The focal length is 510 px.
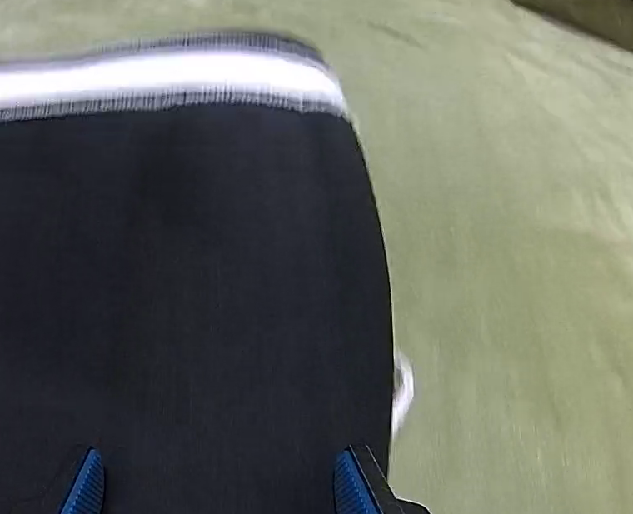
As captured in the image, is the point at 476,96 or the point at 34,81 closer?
the point at 34,81

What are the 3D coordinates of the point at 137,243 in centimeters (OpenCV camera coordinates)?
(-5.4, -0.5, 15.1)

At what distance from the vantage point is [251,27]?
0.433m

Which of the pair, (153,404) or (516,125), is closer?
(153,404)

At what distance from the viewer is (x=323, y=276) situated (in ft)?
0.478

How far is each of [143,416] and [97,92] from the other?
0.517ft

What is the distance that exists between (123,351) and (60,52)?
39.8 cm

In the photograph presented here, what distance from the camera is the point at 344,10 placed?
0.473m

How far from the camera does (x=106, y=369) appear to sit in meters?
0.123

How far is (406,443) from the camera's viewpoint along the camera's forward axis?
16.0cm

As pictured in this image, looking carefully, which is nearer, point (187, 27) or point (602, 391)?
point (602, 391)

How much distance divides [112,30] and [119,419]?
448 millimetres

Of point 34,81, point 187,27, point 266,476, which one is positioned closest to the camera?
point 266,476

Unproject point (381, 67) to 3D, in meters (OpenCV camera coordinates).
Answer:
(0.053, -0.144, 0.370)

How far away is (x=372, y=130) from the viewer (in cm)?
30.0

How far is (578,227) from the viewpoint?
250mm

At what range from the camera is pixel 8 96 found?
8.34 inches

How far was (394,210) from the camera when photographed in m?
0.247

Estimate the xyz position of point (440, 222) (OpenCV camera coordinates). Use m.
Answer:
(0.060, -0.017, 0.242)

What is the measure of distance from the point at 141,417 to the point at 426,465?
9.3 centimetres

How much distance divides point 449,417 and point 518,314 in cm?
6.2

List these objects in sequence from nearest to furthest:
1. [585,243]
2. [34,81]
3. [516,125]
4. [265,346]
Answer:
[265,346], [34,81], [585,243], [516,125]

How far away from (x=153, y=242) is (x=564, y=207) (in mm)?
220
